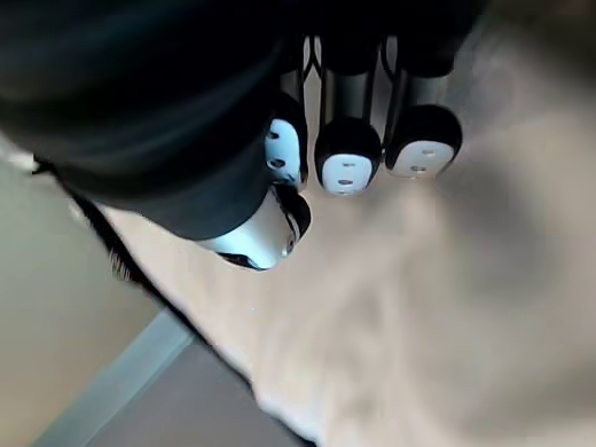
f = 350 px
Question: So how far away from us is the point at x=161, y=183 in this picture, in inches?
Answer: 2.4 inches.

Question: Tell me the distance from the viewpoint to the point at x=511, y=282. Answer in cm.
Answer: 12.8 centimetres.

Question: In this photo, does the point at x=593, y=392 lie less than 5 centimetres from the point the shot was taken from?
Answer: No.

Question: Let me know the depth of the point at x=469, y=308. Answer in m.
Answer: 0.139 metres.

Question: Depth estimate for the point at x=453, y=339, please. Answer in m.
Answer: 0.144 metres.

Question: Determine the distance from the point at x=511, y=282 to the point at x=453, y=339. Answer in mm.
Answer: 35 millimetres.

